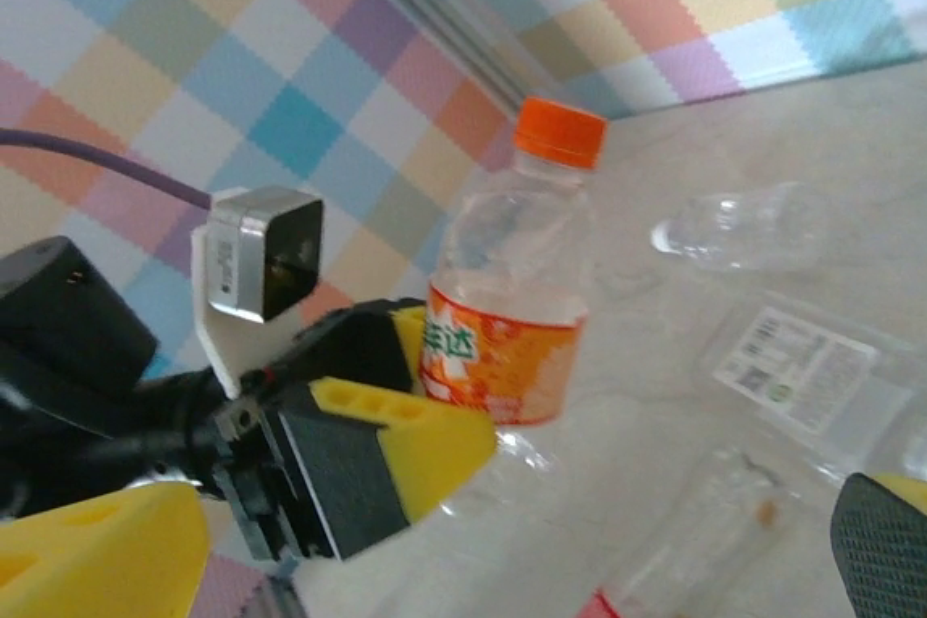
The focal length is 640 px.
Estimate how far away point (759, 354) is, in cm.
40.0
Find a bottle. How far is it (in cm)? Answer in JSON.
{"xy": [507, 309], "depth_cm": 21.1}
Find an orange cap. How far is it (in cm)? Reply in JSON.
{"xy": [557, 133], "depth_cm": 20.8}
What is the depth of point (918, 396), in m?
0.361
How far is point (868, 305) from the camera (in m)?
0.423
